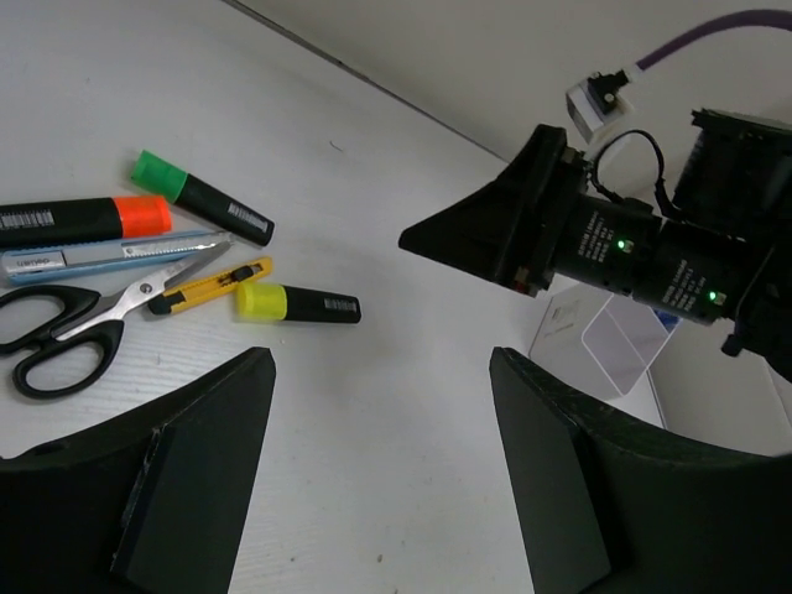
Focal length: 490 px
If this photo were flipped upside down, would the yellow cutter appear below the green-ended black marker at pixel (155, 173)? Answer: no
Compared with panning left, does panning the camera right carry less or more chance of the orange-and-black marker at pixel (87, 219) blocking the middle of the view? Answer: less
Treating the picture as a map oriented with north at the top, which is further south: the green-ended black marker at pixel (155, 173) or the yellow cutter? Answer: the yellow cutter
